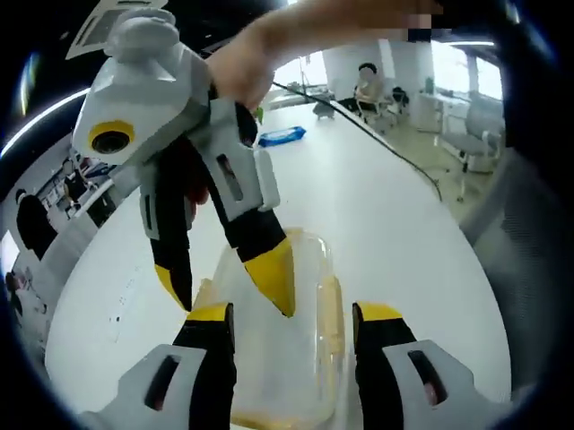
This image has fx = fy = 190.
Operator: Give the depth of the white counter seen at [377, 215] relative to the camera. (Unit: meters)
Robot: 0.282
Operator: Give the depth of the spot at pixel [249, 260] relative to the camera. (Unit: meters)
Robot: 0.098
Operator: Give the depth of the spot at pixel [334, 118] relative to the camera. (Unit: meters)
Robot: 0.856
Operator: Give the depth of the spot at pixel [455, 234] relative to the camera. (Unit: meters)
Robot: 0.209
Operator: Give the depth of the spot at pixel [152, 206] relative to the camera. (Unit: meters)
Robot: 0.109
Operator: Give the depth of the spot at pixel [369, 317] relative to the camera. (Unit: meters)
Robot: 0.080
